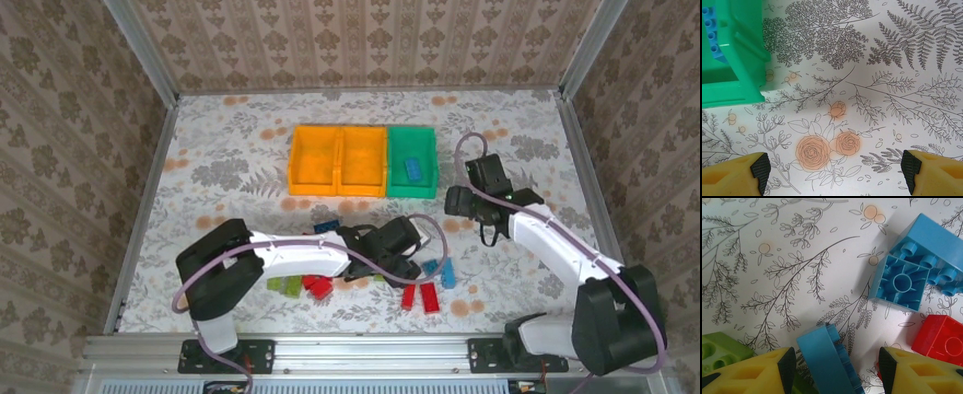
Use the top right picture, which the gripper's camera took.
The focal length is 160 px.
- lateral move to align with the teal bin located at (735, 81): 9.4 cm to the left
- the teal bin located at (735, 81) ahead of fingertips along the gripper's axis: 7.4 cm
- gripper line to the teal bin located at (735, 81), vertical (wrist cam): 2.2 cm up
